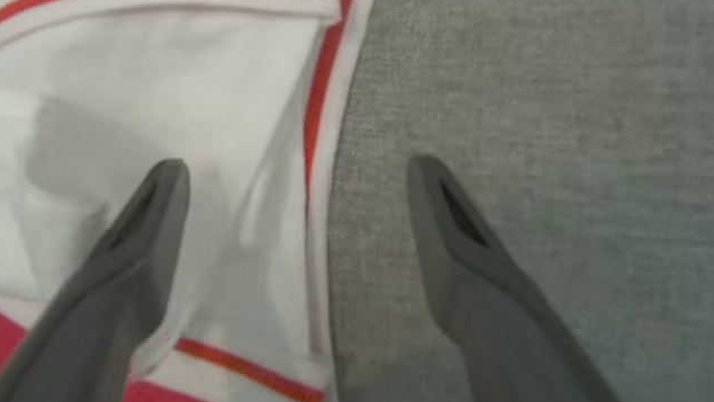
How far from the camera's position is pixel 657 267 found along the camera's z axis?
0.106m

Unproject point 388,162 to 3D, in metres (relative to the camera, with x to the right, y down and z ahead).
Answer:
(0.006, -0.008, 0.113)

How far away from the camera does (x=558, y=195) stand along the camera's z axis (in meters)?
0.108

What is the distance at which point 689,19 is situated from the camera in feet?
0.332

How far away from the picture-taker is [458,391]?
0.115 metres

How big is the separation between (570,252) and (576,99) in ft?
0.091

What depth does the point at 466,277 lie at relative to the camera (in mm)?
86

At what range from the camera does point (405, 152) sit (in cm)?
11.2

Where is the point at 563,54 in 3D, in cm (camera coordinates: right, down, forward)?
(3.8, -2.7, 10.5)

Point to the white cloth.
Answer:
(187,86)

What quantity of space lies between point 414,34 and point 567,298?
5.6 cm

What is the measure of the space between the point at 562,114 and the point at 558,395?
54mm

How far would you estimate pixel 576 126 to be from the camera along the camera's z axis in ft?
0.347

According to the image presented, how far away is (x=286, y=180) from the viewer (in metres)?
0.115

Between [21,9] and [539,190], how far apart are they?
123 millimetres
